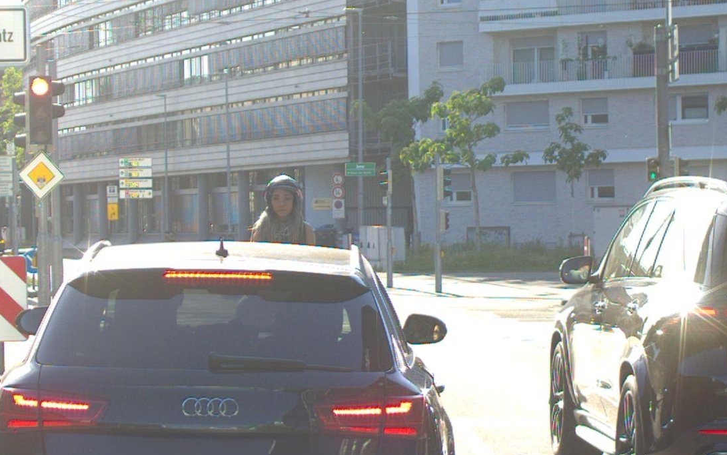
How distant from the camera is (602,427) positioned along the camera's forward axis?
46.3ft

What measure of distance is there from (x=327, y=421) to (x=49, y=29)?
13.8m

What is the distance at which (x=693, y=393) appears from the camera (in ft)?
36.2

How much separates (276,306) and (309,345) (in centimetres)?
21

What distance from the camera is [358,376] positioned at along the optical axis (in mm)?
8215

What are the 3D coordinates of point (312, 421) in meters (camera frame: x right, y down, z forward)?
(-0.18, 0.69, 8.15)

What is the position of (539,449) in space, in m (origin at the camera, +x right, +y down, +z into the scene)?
(1.18, 1.48, 15.30)

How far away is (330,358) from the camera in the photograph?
8249mm

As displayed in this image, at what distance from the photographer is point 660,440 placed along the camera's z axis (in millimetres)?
11314

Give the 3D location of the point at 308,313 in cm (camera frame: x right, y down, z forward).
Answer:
(-20, 32, 842)

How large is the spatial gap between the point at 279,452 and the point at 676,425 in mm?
3474

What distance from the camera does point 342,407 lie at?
805 centimetres

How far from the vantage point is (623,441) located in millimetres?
13083

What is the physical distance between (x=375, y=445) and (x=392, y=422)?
108mm

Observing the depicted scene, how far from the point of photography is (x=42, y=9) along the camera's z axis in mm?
21306

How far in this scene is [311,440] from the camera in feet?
26.4

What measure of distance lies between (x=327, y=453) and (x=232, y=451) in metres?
0.34

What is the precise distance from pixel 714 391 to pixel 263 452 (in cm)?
349
